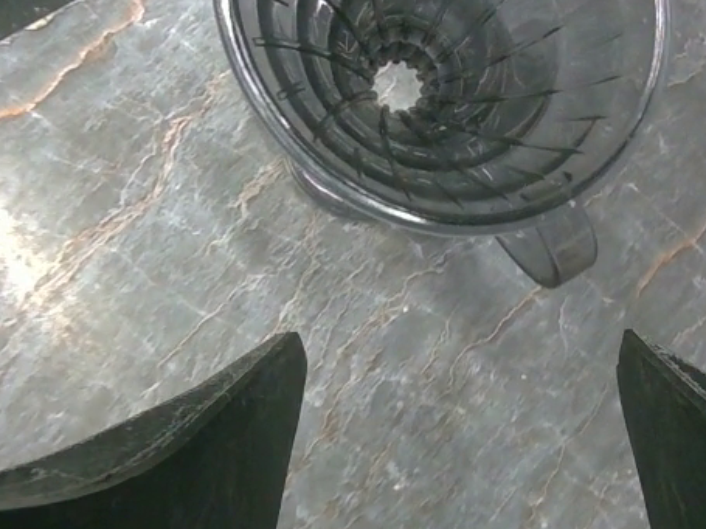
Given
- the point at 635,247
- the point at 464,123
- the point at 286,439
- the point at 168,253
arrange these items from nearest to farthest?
the point at 286,439 < the point at 464,123 < the point at 168,253 < the point at 635,247

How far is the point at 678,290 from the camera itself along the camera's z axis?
241mm

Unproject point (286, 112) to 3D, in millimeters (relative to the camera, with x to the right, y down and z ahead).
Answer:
(-13, -31, 143)

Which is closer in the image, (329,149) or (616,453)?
(329,149)

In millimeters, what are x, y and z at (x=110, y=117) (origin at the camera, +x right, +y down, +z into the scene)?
(-71, -44, 216)

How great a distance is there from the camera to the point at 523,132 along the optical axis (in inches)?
6.94

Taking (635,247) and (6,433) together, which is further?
(635,247)

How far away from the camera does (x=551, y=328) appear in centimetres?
23.4

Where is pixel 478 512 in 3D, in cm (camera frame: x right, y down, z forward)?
(4.5, 8.8, 23.1)

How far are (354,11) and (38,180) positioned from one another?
0.345 feet

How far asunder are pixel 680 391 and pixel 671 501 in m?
0.02

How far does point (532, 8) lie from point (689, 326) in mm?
138

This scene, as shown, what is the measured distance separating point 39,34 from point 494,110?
0.14 metres

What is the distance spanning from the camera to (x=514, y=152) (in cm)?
17.1

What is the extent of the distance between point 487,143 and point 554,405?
4.19 inches

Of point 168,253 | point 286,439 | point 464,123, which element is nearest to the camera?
point 286,439

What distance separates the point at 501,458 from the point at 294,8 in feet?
0.53

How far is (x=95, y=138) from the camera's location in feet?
0.71

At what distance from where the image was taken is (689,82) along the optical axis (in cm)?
24.1

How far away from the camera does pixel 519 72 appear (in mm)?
188

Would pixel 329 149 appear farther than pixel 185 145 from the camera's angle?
No

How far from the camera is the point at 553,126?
16.8 centimetres

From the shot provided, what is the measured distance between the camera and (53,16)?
8.42 inches
